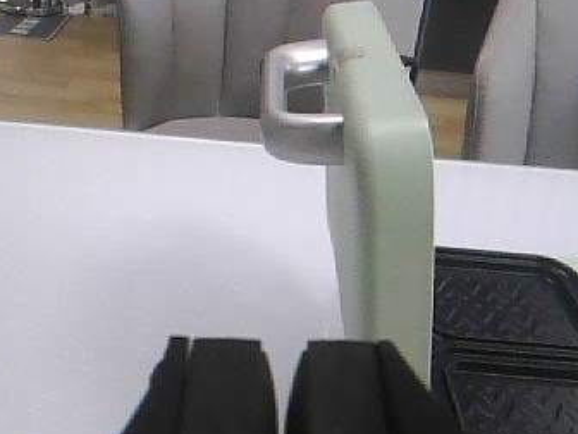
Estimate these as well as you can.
Operator: Estimate the distance from the camera to pixel (515, 97).
Robot: 1.33 m, roughly.
Operator: 2 m — is pixel (549, 161) closer than that to the camera?
Robot: yes
Operator: Quick one: how much further out is pixel (159, 62) than pixel (186, 148)?
Robot: I'd say 0.76 m.
Operator: Depth estimate for pixel (449, 410), please.
Robot: About 0.47 m.
Operator: Find the distance between pixel (515, 97) and pixel (159, 62).
Robot: Estimated: 0.69 m.
